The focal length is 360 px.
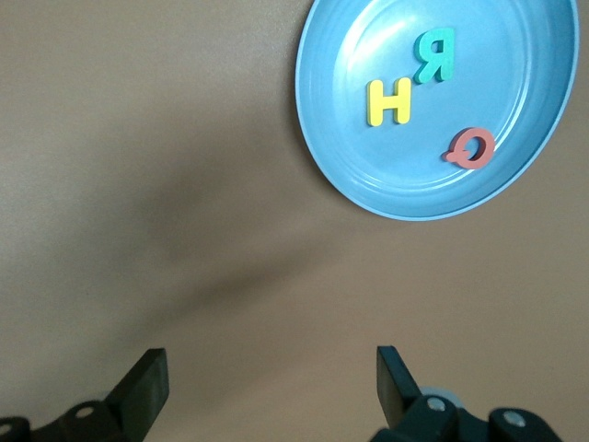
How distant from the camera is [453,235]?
311mm

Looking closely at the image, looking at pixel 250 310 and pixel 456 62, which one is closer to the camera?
pixel 456 62

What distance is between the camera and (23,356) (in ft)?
0.996

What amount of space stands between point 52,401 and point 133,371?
280mm

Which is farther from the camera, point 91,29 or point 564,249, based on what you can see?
point 564,249

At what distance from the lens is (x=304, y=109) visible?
236mm

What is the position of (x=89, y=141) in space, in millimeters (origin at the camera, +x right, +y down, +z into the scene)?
(-146, -57, 249)

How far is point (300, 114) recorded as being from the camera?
233 mm

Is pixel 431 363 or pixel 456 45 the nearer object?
pixel 456 45

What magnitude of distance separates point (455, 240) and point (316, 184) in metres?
0.137

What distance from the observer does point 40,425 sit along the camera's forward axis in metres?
0.332

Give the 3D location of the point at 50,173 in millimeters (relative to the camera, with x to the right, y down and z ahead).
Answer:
(-177, -35, 253)

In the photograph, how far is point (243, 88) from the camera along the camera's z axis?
249 mm

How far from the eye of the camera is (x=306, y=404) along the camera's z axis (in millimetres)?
362

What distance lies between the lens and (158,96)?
24.4 centimetres

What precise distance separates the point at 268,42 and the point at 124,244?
0.185 meters

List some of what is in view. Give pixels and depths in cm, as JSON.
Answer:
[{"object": "blue plate", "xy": [331, 157], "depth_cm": 25.6}, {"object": "red rounded letter", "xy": [472, 148], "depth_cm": 27.8}]

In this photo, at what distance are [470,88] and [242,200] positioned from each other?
19.0cm
